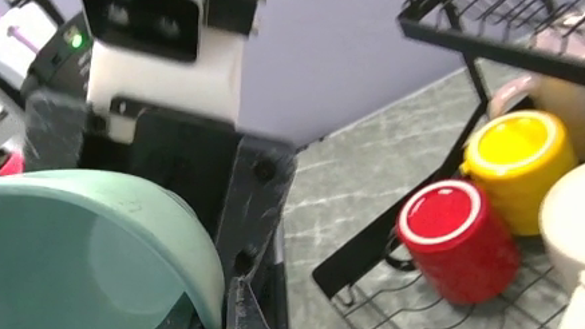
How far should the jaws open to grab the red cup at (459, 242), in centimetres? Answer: 8 centimetres, roughly.
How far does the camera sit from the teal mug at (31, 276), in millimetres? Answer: Looks like 153 millimetres.
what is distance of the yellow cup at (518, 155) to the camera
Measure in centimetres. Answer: That's 46 centimetres.
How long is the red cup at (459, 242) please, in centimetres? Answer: close to 12 centimetres
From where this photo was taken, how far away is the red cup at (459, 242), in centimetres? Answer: Its depth is about 44 centimetres.
